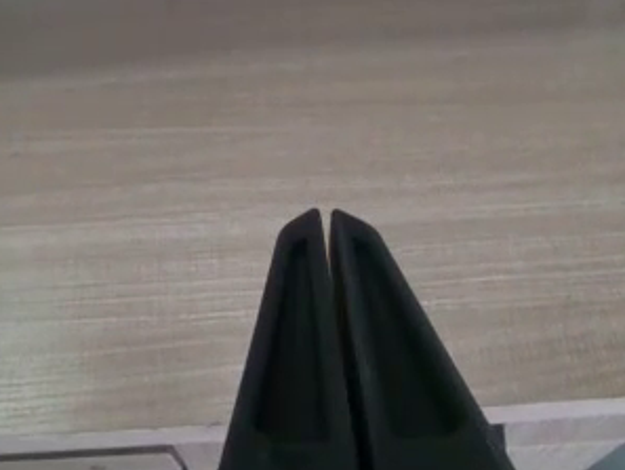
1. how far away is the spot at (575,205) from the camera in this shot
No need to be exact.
0.43 m.
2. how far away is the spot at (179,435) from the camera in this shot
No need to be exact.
0.36 m.
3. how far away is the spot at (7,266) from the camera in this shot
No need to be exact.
0.40 m.
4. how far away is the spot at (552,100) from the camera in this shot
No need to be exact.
0.47 m.
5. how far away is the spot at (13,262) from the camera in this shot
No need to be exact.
0.40 m.
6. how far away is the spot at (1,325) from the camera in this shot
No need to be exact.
0.38 m.
